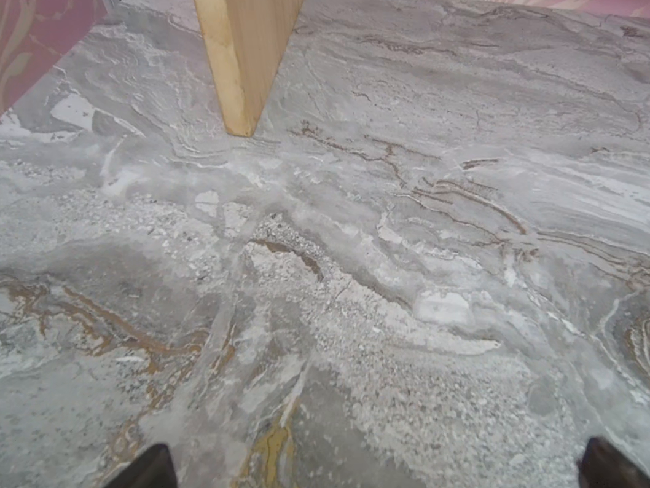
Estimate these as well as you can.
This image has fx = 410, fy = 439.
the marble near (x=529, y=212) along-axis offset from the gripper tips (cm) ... 13.4
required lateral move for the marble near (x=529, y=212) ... right
